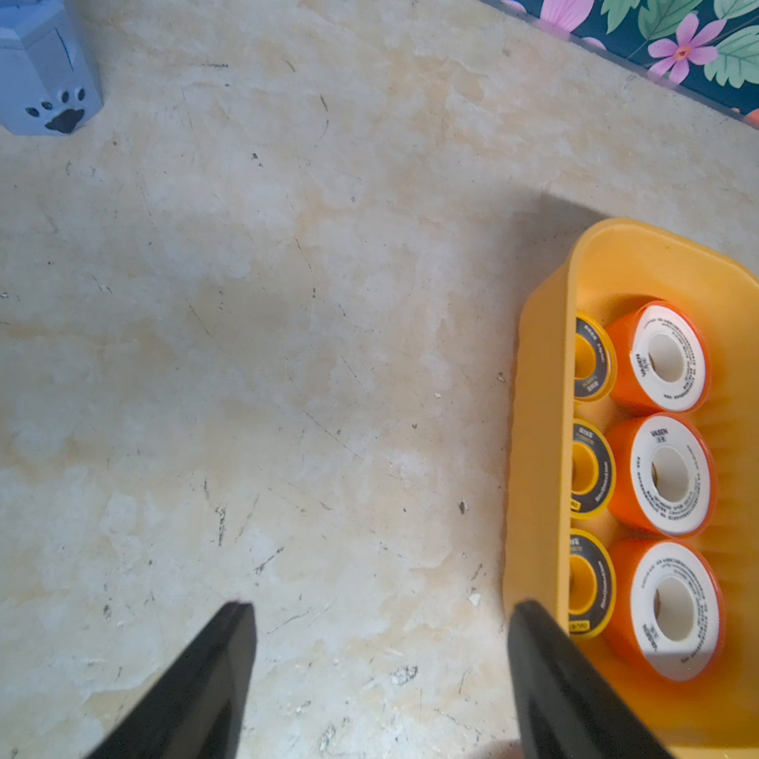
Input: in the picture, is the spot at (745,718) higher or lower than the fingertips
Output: lower
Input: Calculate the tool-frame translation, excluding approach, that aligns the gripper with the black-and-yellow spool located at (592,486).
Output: right 118 millimetres; down 74 millimetres
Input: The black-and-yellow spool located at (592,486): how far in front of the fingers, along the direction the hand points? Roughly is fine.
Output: roughly 132 millimetres
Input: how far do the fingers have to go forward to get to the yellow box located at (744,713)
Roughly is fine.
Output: roughly 55 millimetres
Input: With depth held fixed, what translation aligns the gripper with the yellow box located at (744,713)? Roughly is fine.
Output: right 176 millimetres; down 144 millimetres
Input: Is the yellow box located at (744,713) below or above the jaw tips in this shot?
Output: below
